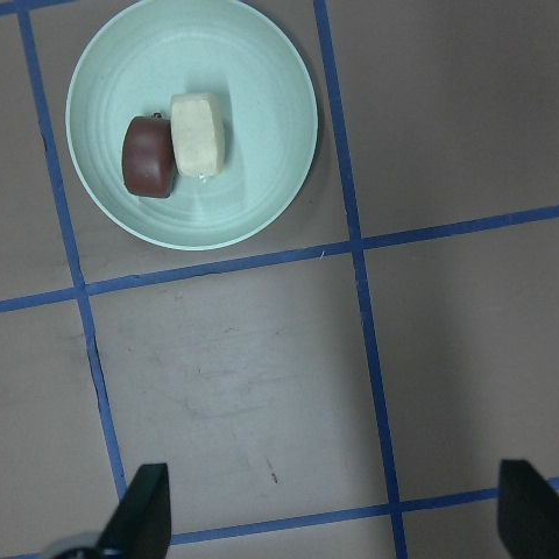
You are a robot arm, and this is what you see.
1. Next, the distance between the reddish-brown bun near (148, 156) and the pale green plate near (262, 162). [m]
0.093 meters.
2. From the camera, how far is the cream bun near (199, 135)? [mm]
406 millimeters.
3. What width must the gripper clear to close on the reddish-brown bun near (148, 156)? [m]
0.038 meters.
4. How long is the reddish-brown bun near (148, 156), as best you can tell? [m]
0.062 meters.
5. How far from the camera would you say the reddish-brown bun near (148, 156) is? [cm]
41.2 centimeters.
